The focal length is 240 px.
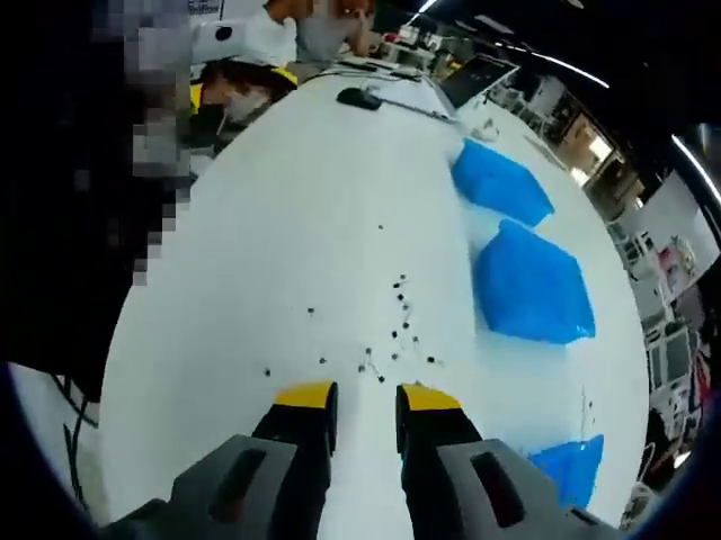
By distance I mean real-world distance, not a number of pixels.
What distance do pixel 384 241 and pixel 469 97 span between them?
510 mm

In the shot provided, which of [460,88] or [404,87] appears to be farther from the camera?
[404,87]

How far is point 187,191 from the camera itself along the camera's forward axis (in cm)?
21.8

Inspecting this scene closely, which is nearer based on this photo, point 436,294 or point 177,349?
point 177,349

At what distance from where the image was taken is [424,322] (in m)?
0.204

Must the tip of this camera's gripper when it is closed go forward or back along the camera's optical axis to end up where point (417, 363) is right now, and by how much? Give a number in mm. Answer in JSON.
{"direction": "forward", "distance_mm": 56}

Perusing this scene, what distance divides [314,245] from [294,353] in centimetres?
10.1

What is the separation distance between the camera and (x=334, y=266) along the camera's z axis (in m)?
0.213

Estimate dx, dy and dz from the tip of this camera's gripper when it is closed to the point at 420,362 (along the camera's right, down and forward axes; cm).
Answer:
(3.4, 2.0, 5.7)

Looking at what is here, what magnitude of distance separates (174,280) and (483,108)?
1.216m

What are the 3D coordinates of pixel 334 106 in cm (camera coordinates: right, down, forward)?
(-6.7, -34.2, 40.1)

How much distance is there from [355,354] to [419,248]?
0.131m

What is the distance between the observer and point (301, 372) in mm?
161

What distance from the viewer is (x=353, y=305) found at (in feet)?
0.649

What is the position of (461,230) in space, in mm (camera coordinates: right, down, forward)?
(119, -53, 279)

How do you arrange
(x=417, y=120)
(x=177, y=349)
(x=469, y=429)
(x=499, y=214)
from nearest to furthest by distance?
(x=469, y=429), (x=177, y=349), (x=499, y=214), (x=417, y=120)

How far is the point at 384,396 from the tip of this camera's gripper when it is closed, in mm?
55

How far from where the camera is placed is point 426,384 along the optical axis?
0.579ft

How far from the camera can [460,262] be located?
9.85 inches

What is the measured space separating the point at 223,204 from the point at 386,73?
0.920 meters

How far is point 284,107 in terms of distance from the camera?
36.7 cm

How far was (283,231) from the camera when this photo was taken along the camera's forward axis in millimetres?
220

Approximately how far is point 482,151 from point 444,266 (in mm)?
259

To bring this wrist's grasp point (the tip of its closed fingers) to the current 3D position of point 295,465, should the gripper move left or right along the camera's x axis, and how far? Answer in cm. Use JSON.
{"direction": "left", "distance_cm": 3.2}

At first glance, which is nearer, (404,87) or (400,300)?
(400,300)

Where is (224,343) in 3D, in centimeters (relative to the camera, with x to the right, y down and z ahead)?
(-11.0, 5.6, 15.6)

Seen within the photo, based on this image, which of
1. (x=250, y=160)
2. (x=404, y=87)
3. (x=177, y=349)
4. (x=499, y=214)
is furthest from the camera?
(x=404, y=87)
